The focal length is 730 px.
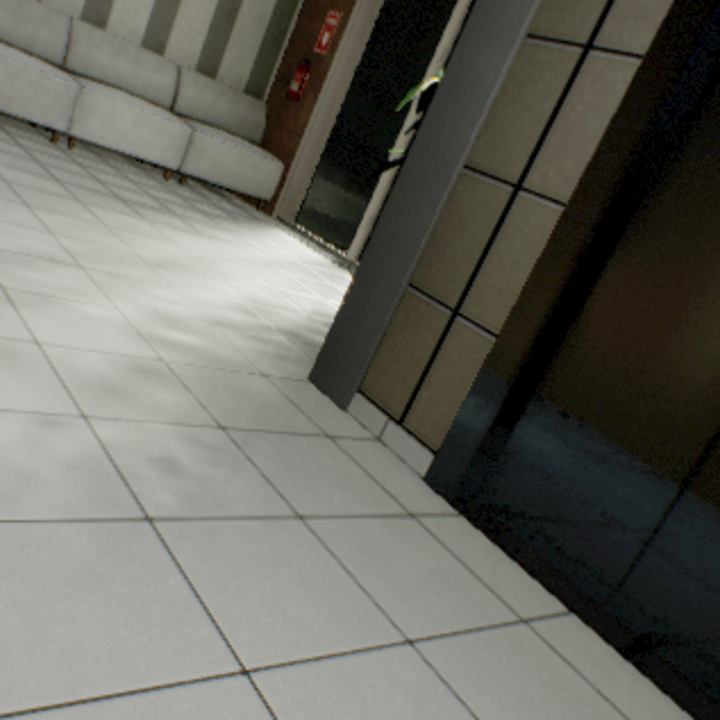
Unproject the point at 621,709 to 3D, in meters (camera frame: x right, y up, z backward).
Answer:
(0.66, -0.91, -1.93)

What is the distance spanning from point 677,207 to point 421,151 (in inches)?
40.7

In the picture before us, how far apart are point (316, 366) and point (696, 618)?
1758 millimetres

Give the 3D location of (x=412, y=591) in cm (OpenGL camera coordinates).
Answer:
(13, -64, -201)

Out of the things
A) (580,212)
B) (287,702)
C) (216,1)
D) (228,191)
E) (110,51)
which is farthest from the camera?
(228,191)

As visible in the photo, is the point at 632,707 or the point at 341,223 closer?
the point at 632,707

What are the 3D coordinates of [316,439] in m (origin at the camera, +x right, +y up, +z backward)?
(-0.17, -0.30, -2.72)

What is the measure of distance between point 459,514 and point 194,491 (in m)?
1.08

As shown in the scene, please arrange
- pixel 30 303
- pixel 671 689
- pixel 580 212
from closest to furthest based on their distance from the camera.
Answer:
1. pixel 671 689
2. pixel 580 212
3. pixel 30 303

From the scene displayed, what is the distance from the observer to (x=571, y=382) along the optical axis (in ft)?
8.51

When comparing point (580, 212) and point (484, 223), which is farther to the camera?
point (484, 223)

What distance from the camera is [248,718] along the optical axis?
4.33ft

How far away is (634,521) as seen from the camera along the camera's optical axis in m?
2.38

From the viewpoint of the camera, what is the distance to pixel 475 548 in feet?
8.03

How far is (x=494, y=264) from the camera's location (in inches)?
108

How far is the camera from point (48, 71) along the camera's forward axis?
6248 millimetres

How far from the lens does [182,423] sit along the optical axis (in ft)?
7.69

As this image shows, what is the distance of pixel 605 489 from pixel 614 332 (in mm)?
518

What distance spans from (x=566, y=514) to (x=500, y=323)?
70 cm

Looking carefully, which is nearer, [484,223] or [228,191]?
[484,223]

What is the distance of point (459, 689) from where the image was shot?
1.70 metres

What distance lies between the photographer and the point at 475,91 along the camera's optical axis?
2.87 metres

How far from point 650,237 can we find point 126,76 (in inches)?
249
